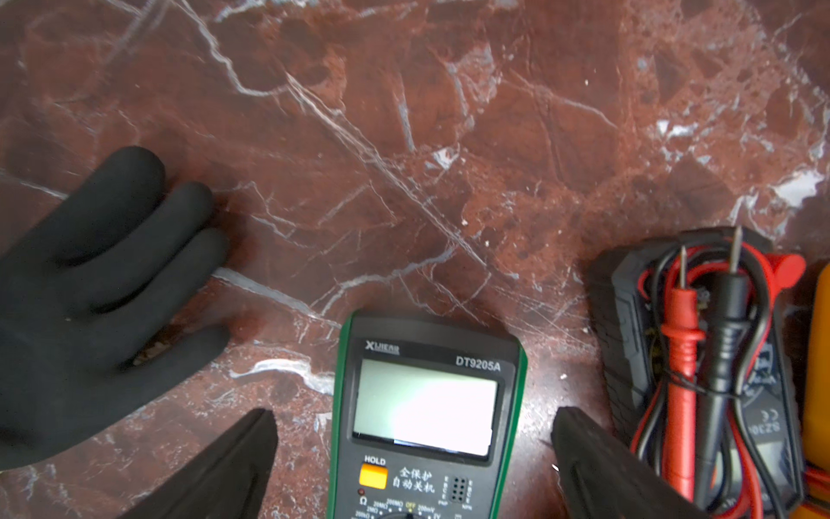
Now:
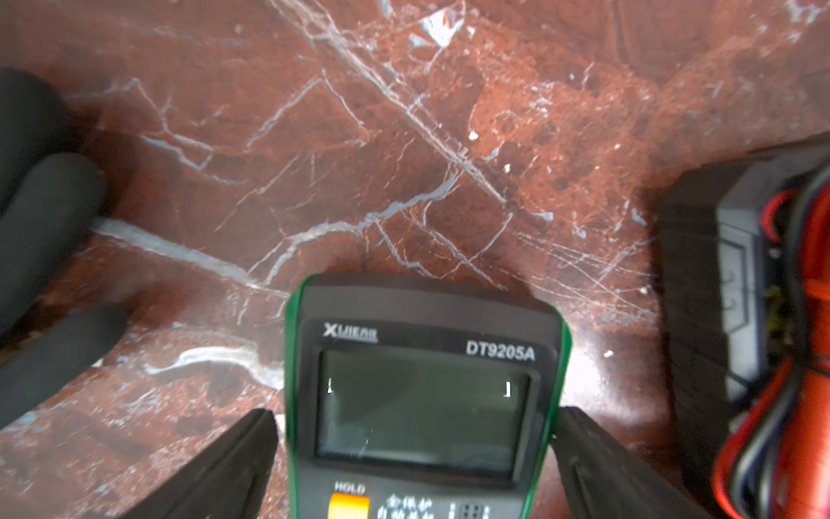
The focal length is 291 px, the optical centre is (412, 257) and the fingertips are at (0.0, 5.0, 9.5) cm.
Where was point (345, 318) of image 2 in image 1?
[379, 338]
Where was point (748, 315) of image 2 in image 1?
[637, 346]
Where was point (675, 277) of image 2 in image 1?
[600, 321]
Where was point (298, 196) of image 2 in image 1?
[348, 256]
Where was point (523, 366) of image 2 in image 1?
[493, 375]
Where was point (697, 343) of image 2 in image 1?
[615, 367]
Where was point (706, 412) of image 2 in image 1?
[628, 420]
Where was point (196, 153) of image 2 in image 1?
[285, 227]
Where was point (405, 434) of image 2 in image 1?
[414, 421]
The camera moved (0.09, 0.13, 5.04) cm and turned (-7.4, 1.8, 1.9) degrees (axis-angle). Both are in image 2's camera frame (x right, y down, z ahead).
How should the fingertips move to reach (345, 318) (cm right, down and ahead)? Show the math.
Same point in image 1: (379, 338)
Lens distortion: small
Without the rotation = (379, 338) rotated by (7.4, -1.8, -1.9) degrees = (373, 300)
Shift in x = 373 - 345 = 28 px
Pixels from centre = 373 - 412 = -39 px
Depth = (focal length × move right - pixels from centre × move ahead) / shift = (291 × 0.09 - (-39) × 5.04) / 28 = (26.19 - (-196.56)) / 28 = 222.75 / 28 = 8.0 cm
Right of the camera = (x - centre x) × depth / focal length = (345 - 412) × 8.0 / 291 = -1.8 cm
Down from the camera = (y - centre y) × depth / focal length = (318 - 257) × 8.0 / 291 = 1.7 cm
From the fingertips = (right, down, depth) - fingertips = (-1.8, 1.7, 8.0) - (0.0, 5.0, 9.5) = (-1.8, -3.3, -1.5) cm
If I closed now, would that point be between the fingertips? no
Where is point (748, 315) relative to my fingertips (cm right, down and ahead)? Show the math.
Same point in image 1: (637, 346)
Lens distortion: small
Without the rotation = (637, 346) rotated by (7.4, -1.8, -1.9) degrees = (619, 298)
Shift in x = 619 - 748 = -129 px
Pixels from centre = 619 - 412 = 207 px
Depth = (focal length × move right - pixels from centre × move ahead) / shift = (291 × 0.09 - 207 × 5.04) / (-129) = (26.19 - 1043.28) / (-129) = -1017.09 / (-129) = 7.9 cm
Right of the camera ≈ 9.2 cm
Down from the camera ≈ 1.4 cm
From the fingertips = (right, down, depth) - fingertips = (9.2, 1.4, 7.9) - (0.0, 5.0, 9.5) = (9.2, -3.6, -1.6) cm
If I closed now, would that point be between the fingertips? no
